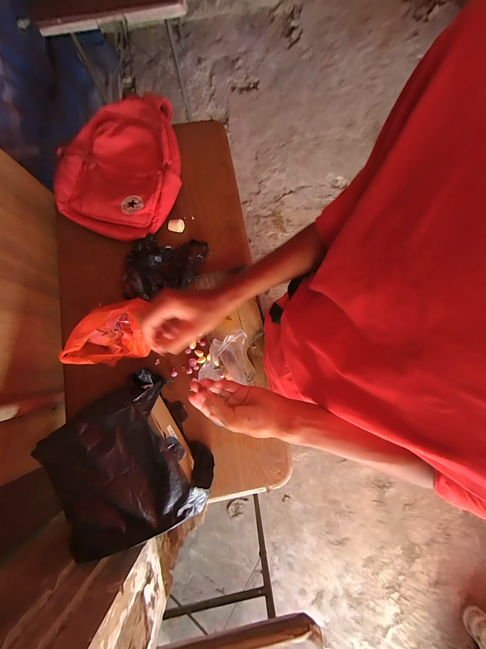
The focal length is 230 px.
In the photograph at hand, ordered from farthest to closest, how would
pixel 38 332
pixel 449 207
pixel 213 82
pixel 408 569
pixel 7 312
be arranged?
pixel 213 82
pixel 408 569
pixel 38 332
pixel 7 312
pixel 449 207

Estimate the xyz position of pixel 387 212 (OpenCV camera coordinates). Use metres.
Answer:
(0.129, -0.100, 0.203)

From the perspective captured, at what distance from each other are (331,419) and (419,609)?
70.03 inches

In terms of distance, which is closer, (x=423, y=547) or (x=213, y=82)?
(x=423, y=547)

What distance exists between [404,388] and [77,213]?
0.88 metres

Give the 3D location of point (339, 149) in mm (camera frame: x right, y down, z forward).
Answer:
(709, -1290, 1680)

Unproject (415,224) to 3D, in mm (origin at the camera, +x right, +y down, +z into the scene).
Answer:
(133, -77, 176)

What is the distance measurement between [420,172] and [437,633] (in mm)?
2096

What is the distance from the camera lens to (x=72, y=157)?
698mm

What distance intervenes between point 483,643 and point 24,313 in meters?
2.38

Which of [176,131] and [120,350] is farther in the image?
[176,131]

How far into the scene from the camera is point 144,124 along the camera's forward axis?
76.7cm

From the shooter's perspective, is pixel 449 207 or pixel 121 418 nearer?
pixel 449 207

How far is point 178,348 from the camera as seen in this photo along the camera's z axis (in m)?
0.31

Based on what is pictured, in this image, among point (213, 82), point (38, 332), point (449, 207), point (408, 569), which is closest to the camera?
point (449, 207)

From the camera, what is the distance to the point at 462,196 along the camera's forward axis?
0.15 meters

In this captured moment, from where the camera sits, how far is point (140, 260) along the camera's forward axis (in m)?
0.67

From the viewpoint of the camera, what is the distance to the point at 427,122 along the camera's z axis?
0.16 metres

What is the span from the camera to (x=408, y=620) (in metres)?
1.16

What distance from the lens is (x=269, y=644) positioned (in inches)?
21.39

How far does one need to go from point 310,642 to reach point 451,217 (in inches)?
36.03

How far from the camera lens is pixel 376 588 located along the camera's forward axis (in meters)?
1.19

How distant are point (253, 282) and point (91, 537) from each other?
633 mm
